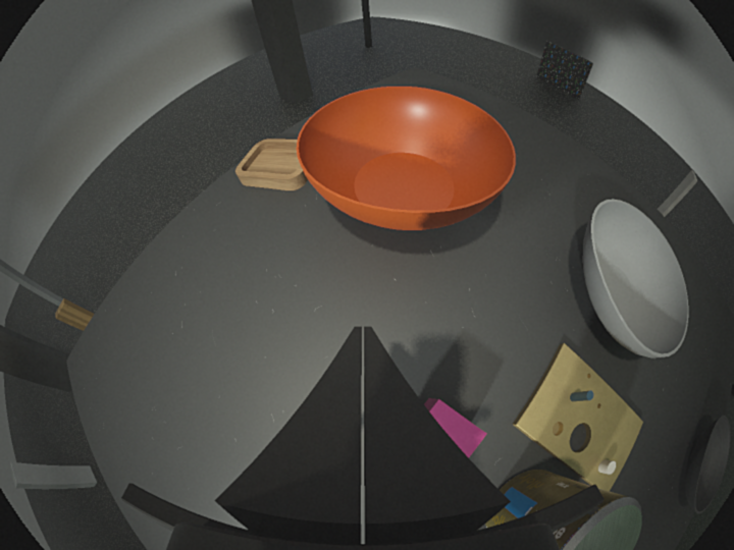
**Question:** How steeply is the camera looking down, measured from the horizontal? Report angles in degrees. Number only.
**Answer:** 64

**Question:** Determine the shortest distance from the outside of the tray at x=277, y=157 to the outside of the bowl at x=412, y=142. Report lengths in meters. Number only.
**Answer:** 0.034

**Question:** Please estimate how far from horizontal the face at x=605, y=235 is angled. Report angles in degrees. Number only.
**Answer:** 44

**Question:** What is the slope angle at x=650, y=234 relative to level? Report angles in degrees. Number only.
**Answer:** 75

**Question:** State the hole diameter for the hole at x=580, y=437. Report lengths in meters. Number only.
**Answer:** 0.028

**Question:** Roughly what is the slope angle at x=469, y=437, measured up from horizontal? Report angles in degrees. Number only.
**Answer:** 0

